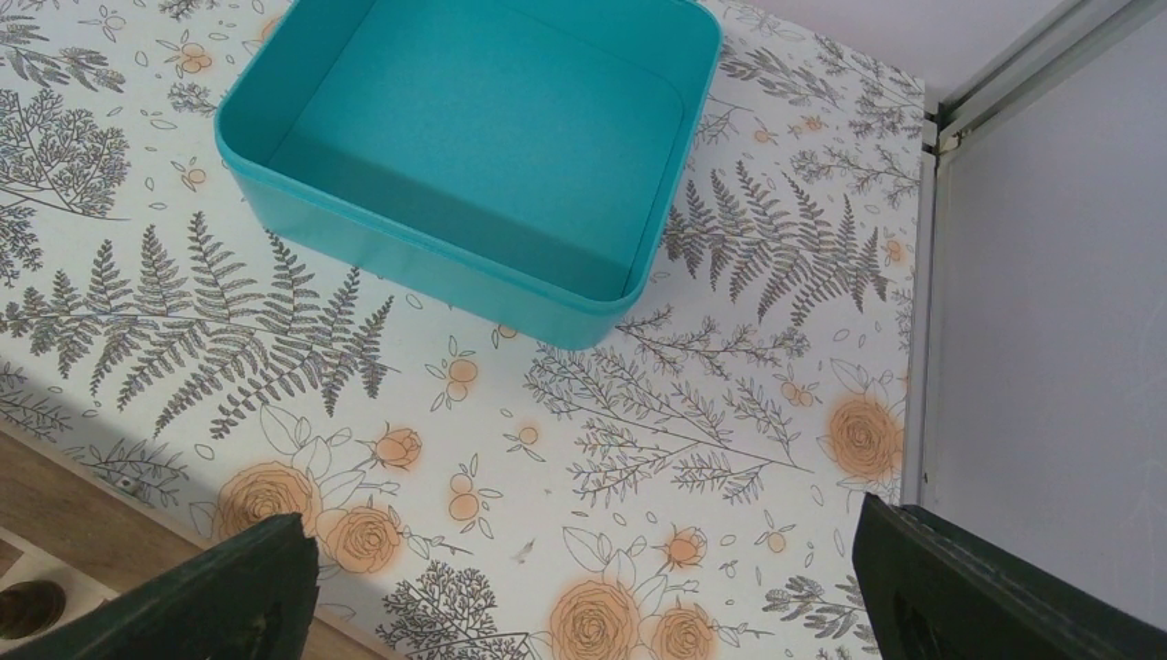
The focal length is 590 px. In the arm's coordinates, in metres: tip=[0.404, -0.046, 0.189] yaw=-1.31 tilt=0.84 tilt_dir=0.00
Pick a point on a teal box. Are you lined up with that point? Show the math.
Teal box: pixel (469, 153)
Going straight down, the gripper lands at: (492, 552)
Gap right in the image ~ -0.025 m
Gap up in the image ~ 0.196 m
Image right, in the arm's axes = (cos(yaw), sin(yaw)) = (cos(-1.31), sin(-1.31)) = (0.258, -0.966)
Image up, in the arm's axes = (-sin(yaw), cos(yaw)) = (0.966, 0.258)
Move = gap right * image right + gap up * image up = -0.025 * (0.258, -0.966) + 0.196 * (0.966, 0.258) = (0.183, 0.075) m
Target = tip + move = (0.404, -0.046) + (0.183, 0.075) = (0.587, 0.029) m
Length of the move = sqrt(0.183**2 + 0.075**2) = 0.198 m
Lined up (within 0.02 m)? 0.198 >= 0.02, so no
